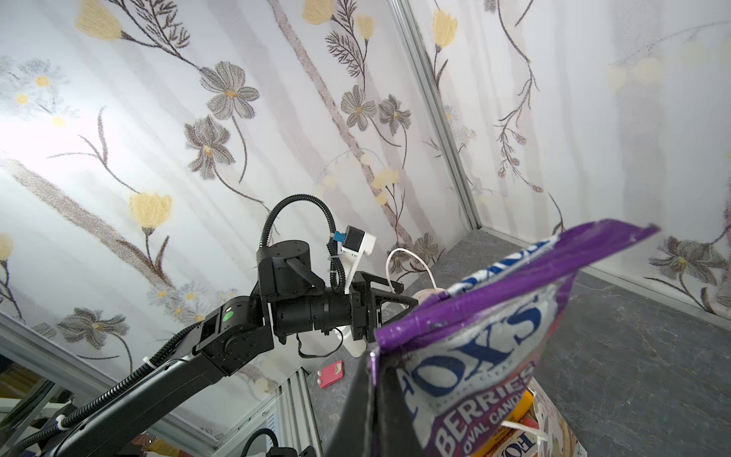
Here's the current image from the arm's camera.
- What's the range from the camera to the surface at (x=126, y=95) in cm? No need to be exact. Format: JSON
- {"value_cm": 48}
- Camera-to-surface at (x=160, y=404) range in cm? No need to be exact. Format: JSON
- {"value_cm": 31}
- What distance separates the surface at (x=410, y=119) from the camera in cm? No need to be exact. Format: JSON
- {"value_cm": 75}
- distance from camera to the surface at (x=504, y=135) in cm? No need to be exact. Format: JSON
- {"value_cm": 64}
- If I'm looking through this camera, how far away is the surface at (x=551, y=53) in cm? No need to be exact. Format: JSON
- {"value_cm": 46}
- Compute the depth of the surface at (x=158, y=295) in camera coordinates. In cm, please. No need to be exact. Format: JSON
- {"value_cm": 59}
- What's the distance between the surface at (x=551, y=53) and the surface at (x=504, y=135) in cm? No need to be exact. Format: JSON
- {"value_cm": 20}
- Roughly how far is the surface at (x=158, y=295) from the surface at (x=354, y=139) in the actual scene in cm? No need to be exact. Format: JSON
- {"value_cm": 58}
